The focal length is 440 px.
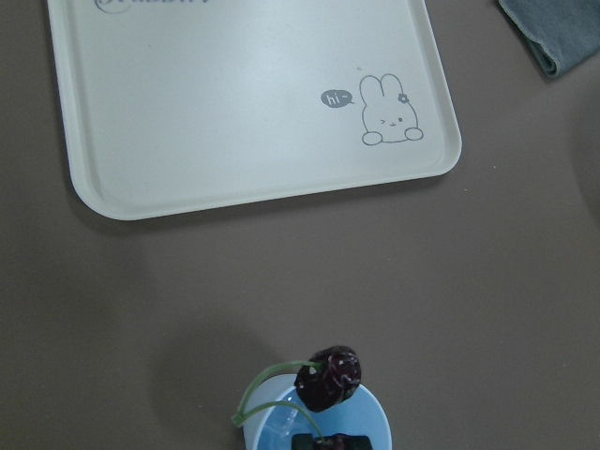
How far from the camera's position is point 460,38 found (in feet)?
1.366

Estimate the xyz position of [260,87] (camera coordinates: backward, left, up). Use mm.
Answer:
(-340, 31, 109)

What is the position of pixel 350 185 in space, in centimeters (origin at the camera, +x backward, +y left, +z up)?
(-33.9, -3.9, 3.3)

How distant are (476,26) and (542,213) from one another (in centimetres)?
19.2

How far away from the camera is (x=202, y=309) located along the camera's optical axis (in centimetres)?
29.6

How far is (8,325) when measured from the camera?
259 mm

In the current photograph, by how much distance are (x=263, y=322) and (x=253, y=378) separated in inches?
1.50

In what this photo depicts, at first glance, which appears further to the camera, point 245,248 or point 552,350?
point 552,350

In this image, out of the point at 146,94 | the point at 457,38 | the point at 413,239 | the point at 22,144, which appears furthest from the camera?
the point at 457,38

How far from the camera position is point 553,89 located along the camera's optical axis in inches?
17.42

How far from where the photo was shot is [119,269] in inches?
11.19

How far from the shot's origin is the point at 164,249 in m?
0.295

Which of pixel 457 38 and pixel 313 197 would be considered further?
pixel 457 38

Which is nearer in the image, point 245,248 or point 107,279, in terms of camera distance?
point 107,279

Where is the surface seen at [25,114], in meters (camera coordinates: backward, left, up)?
(-0.284, 0.180, 0.074)

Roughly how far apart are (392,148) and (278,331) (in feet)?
0.582

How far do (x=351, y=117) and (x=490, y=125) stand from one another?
144mm

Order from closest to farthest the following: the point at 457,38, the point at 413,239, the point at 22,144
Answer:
the point at 22,144
the point at 413,239
the point at 457,38

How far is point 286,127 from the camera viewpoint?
340mm

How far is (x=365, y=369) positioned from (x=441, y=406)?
7.0 cm

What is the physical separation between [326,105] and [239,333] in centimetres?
19.1

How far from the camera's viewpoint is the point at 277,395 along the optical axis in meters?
0.243

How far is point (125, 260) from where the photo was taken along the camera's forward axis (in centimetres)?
28.6
